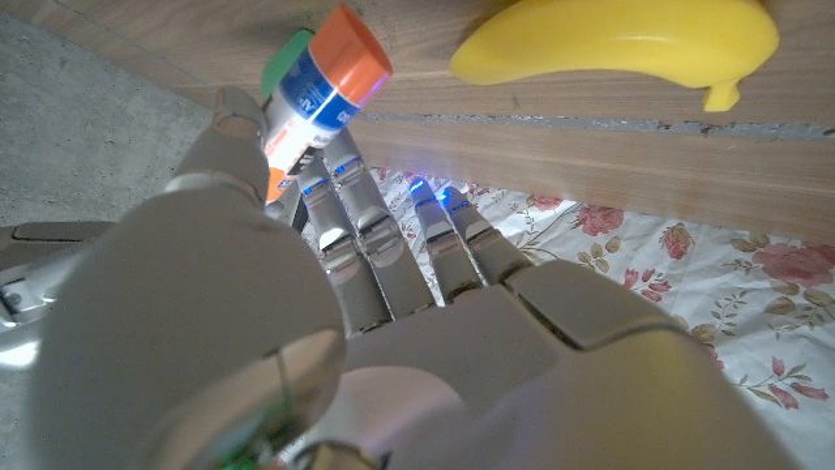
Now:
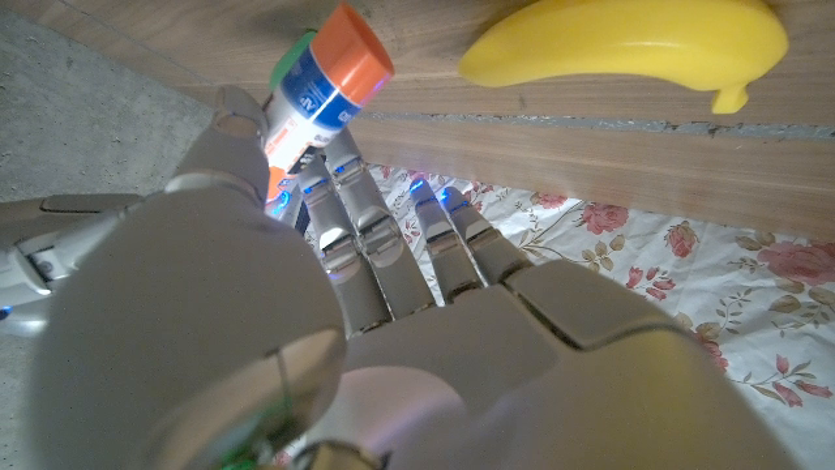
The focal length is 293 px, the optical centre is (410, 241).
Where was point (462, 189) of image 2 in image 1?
[460, 190]
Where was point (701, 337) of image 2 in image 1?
[697, 339]
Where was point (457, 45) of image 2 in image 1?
[448, 43]
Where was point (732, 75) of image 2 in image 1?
[723, 70]
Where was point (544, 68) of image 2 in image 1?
[535, 65]
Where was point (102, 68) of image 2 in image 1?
[96, 69]
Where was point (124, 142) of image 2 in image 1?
[118, 143]
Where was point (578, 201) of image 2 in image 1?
[574, 203]
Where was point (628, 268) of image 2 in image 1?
[623, 270]
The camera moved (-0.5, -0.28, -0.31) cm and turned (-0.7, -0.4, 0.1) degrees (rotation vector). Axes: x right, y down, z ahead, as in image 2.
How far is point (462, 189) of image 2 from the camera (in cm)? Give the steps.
Match in image 1: (460, 190)
Lens distortion: small
Without the rotation = (460, 190) rotated by (0.7, 0.4, -0.1) degrees = (462, 186)
Disparity in y = 186 - 189 = -3 px, too small to triangulate
Depth ≈ 61.8 cm
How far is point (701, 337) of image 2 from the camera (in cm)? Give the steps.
Match in image 1: (697, 339)
Lens distortion: small
Without the rotation = (697, 339) rotated by (0.7, 0.4, -0.1) degrees = (700, 335)
Disparity in y = 335 - 337 = -2 px, too small to triangulate
Depth ≈ 37.8 cm
